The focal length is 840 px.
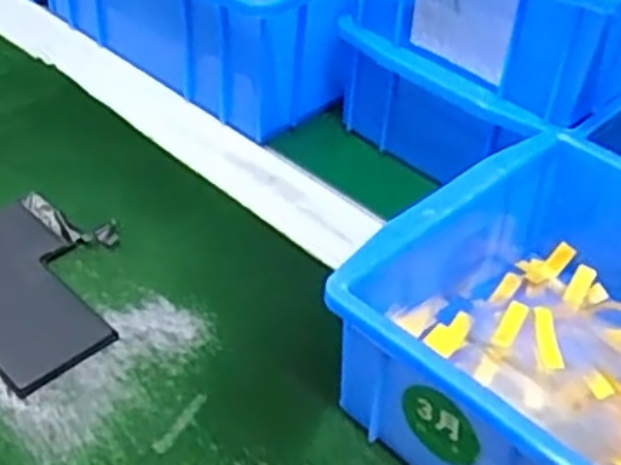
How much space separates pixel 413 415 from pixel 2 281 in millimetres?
175

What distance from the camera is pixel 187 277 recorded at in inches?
13.87

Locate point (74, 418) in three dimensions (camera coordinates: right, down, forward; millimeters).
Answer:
(-84, 66, 294)

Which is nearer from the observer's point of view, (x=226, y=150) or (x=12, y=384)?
(x=12, y=384)

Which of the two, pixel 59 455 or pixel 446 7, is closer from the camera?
pixel 59 455

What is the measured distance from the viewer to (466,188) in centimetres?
30.4

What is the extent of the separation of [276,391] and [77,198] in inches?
5.49

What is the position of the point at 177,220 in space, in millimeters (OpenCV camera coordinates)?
(-61, -6, 382)

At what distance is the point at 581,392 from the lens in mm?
305

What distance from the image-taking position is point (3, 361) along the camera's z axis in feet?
1.001

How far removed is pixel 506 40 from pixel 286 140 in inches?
5.98

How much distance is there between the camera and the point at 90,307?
330mm

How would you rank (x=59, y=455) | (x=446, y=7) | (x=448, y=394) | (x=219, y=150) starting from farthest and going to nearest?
(x=219, y=150), (x=446, y=7), (x=59, y=455), (x=448, y=394)

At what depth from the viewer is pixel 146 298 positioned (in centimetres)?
33.8

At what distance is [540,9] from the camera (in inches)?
12.54

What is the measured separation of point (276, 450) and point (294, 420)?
1.4 centimetres

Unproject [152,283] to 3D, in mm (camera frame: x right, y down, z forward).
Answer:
(-66, 21, 346)

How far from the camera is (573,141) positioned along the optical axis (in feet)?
1.076

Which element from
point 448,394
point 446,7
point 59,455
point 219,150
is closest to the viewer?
point 448,394

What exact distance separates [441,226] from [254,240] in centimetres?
10.5

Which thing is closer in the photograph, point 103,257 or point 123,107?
point 103,257

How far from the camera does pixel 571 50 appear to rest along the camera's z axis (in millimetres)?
322

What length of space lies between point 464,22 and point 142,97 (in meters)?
0.186
